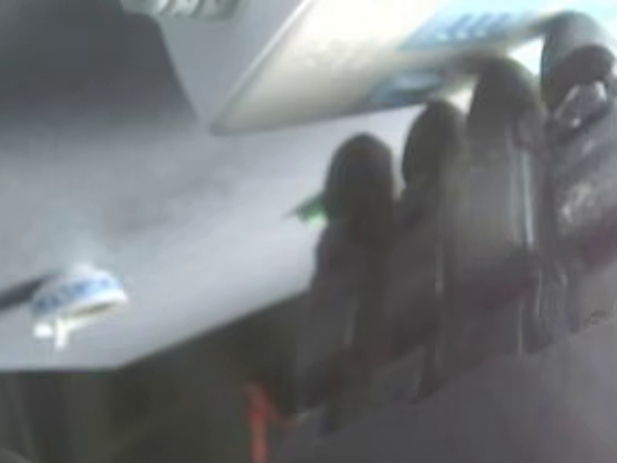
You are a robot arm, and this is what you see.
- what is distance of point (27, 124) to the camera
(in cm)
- 18.9 cm
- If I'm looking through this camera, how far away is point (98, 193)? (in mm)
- 255 mm
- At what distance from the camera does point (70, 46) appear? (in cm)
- 16.4 cm
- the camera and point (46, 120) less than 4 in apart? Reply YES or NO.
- NO
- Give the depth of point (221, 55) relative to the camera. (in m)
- 0.134 m
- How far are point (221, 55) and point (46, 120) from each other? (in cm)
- 7.7 cm
